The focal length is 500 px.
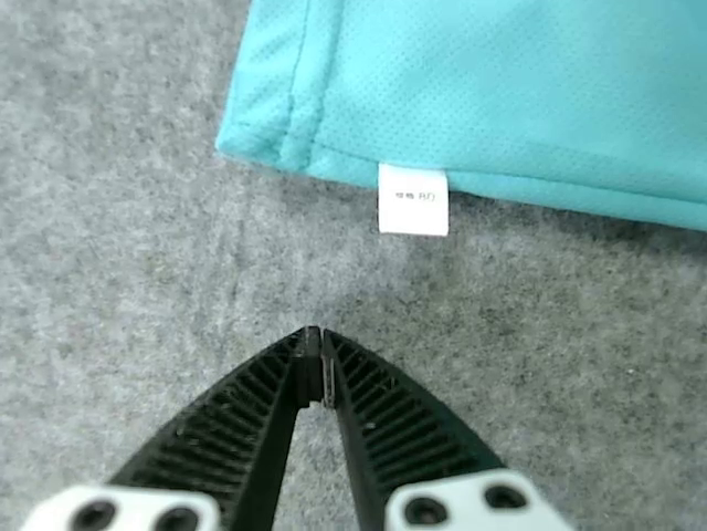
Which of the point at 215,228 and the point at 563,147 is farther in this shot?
the point at 215,228

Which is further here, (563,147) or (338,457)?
(338,457)

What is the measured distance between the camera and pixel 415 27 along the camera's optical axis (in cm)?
11.1

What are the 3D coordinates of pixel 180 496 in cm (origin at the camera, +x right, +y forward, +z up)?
(-2.3, 7.4, -3.5)

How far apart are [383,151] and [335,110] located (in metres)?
0.01

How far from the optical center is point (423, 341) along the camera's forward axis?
13.2 centimetres

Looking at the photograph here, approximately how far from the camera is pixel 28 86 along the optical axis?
0.13 m

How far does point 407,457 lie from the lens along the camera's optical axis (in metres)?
0.09

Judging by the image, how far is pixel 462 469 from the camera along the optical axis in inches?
3.21

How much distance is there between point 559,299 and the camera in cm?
12.7

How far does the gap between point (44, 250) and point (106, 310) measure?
2.4 centimetres

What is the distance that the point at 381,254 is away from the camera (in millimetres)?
130

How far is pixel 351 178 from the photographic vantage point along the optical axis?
114 millimetres

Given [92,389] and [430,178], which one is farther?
[92,389]

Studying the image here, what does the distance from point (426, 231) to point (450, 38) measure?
0.141ft

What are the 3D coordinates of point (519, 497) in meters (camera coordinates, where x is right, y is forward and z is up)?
(0.026, 0.074, -0.035)

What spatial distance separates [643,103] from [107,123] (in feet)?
0.43

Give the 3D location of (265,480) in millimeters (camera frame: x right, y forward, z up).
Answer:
(-14, 91, -40)

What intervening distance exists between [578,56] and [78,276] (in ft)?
0.45

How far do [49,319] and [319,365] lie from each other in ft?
0.26

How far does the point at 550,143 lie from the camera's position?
0.11 meters
